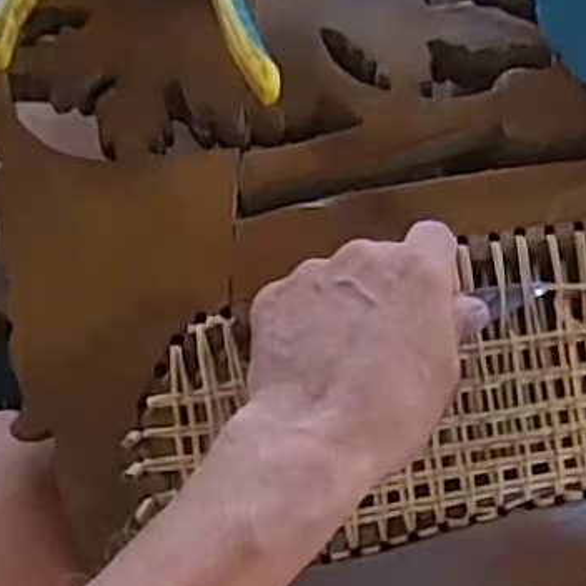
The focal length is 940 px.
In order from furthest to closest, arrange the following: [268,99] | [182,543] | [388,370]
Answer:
1. [268,99]
2. [388,370]
3. [182,543]

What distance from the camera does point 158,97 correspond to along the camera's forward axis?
462 millimetres

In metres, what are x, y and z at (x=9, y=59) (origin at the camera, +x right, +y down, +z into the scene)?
(-0.126, -0.104, 0.450)

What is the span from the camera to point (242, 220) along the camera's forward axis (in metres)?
0.450

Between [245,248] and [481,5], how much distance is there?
175mm

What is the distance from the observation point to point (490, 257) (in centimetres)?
44.8

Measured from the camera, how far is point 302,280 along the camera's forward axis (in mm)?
380

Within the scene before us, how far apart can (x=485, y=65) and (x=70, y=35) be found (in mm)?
202

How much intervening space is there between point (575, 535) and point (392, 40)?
260 mm

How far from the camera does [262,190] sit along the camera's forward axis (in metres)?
0.460

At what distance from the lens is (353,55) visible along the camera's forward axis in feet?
1.566

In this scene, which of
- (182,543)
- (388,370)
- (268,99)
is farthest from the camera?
(268,99)

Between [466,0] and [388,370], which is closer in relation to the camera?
[388,370]

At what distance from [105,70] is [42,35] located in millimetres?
36

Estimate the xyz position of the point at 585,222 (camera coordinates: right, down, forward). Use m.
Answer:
(0.143, -0.034, 0.454)

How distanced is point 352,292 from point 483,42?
0.610 ft

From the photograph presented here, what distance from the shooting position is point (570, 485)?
0.437 m

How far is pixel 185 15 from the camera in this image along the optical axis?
46.8cm

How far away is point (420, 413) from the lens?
1.144 feet

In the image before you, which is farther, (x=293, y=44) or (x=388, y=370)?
(x=293, y=44)

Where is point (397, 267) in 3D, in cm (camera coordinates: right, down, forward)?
(4.1, -1.0, 36.6)

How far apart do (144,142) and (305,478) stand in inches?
8.19
